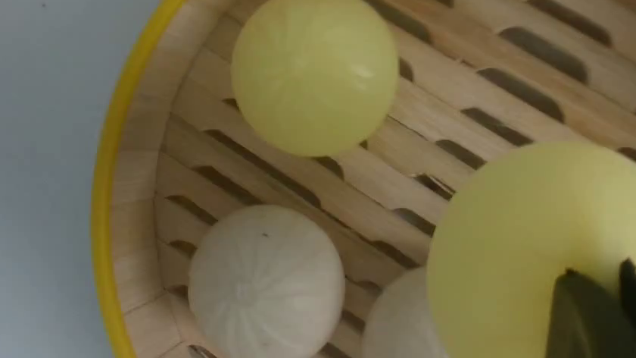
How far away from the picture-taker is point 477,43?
247mm

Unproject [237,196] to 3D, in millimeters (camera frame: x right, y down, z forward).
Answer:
(-31, 7, 266)

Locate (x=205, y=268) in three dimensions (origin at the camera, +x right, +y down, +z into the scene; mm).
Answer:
(-40, 32, 244)

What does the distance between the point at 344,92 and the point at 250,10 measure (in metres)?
0.058

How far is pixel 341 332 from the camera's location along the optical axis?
254 mm

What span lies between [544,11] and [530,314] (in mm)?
154

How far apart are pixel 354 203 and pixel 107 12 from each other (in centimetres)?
15.9

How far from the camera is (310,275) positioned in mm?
235

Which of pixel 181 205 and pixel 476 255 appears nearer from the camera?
pixel 476 255

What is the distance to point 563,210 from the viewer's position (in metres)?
0.120

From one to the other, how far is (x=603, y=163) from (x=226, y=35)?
172 millimetres

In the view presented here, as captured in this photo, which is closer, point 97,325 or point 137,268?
point 137,268

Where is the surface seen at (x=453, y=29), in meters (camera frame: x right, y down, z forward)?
(0.050, -0.055, 0.248)

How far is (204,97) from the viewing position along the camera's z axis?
26.8cm

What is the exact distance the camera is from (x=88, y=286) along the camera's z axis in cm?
32.1

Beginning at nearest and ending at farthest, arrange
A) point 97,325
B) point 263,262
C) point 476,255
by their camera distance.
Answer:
point 476,255, point 263,262, point 97,325

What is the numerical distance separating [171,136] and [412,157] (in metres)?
0.094

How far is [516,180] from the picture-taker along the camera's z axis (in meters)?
0.128

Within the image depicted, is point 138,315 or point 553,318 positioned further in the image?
point 138,315

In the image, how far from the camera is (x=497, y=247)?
0.125m

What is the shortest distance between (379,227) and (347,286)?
0.025 m

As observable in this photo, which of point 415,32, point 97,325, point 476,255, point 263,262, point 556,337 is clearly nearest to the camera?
point 556,337

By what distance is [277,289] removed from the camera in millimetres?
232
